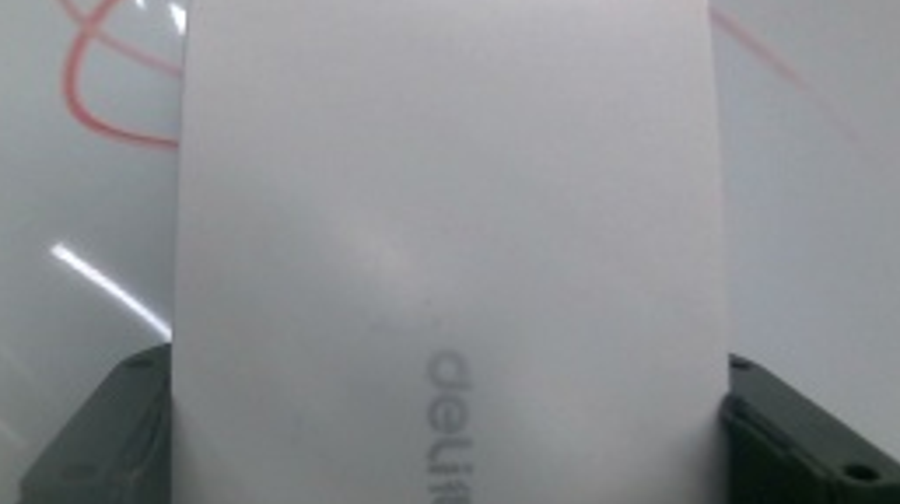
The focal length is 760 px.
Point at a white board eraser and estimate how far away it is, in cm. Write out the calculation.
Location: (450, 306)
Edges: (176, 346), (726, 346)
Span in the image = 726 − 176 = 550 px
True span ≈ 6.0 cm
Depth = focal length × true span / span in the image = 760 × 6.0 / 550 = 8.3 cm
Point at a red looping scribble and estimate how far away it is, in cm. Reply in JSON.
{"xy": [96, 19], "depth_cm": 11.7}
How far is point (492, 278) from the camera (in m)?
0.083
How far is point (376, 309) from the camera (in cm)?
8.2
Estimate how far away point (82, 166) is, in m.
0.117
